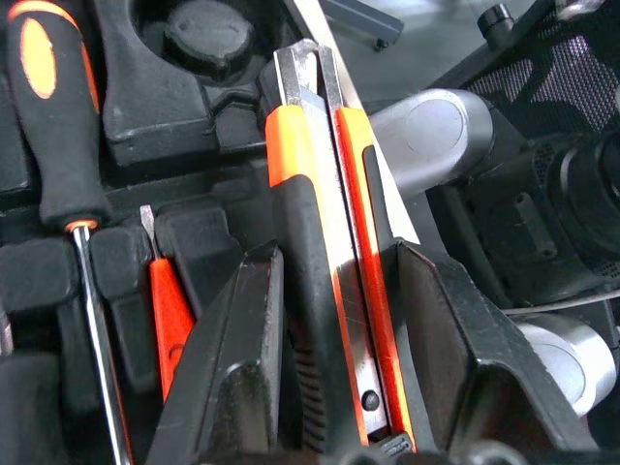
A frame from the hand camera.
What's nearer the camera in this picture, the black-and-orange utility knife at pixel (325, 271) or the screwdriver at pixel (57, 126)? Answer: black-and-orange utility knife
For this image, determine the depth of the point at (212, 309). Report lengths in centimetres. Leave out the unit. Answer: 7
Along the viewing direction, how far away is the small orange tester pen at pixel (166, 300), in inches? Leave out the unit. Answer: 4
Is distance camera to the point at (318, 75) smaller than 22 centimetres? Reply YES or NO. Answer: YES.
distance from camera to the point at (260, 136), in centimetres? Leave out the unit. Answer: 15
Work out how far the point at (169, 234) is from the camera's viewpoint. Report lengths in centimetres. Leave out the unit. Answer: 12
